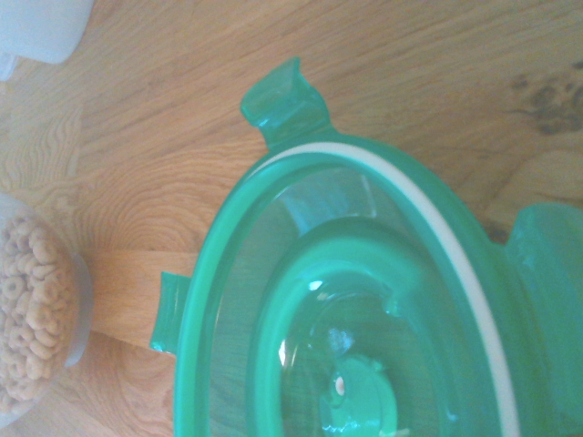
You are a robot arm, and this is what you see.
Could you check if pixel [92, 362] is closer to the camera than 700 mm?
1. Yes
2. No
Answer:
1
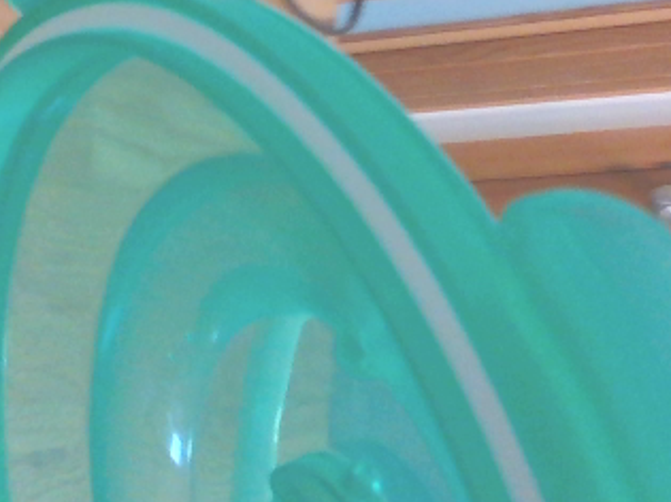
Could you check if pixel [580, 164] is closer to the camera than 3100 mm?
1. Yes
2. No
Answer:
1
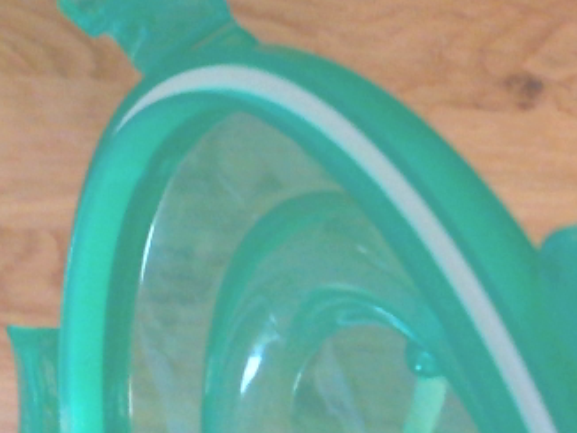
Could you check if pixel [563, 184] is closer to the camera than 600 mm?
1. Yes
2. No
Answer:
1
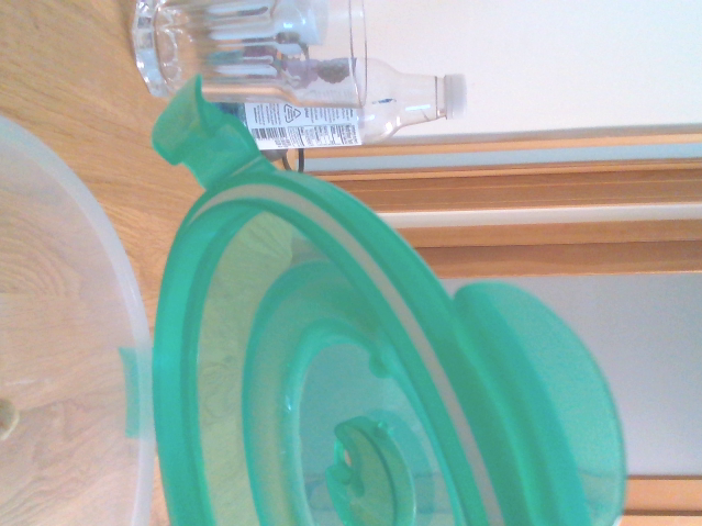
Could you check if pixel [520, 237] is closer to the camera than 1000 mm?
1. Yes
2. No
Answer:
2
